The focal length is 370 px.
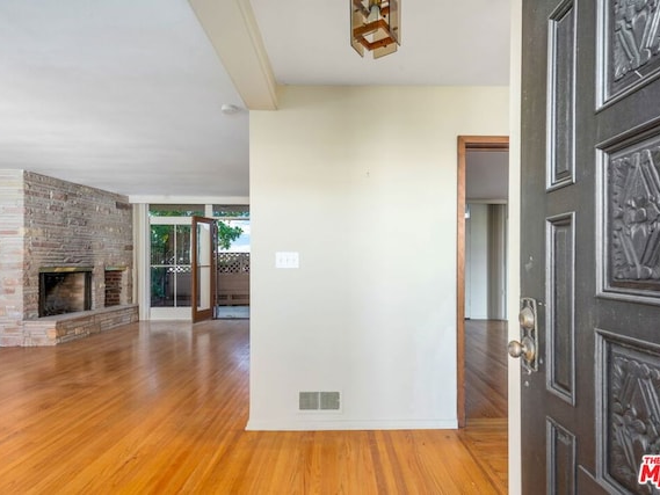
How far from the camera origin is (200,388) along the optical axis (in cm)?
347

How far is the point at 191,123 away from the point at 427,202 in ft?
7.23

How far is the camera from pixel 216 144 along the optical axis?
3953 millimetres

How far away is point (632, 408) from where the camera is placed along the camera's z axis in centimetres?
60

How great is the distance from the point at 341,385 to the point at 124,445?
1.49m

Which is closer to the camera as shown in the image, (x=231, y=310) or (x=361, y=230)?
(x=361, y=230)

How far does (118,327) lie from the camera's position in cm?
650

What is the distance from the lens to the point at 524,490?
0.92 metres

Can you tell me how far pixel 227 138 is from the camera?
12.3ft

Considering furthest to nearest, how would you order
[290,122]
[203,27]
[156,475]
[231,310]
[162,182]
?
[231,310] → [162,182] → [290,122] → [156,475] → [203,27]

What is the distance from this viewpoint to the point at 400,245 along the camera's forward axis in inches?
104

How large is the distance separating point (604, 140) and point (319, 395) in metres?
2.39

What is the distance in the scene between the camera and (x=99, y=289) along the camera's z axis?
250 inches

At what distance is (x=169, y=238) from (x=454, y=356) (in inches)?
249

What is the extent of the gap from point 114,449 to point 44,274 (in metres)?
4.35

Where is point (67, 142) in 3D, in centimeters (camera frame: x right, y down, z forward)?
(-269, -108, 373)

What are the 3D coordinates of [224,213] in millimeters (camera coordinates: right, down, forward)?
(-2213, -703, 7668)

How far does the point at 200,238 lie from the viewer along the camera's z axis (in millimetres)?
7232

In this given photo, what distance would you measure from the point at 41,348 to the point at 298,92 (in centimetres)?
502

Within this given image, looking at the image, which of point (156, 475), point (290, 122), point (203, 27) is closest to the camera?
point (203, 27)

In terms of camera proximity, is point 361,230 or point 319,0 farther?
point 361,230

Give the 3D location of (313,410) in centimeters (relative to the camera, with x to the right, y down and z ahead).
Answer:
(-12, 116, 261)

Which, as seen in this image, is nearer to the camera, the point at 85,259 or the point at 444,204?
the point at 444,204
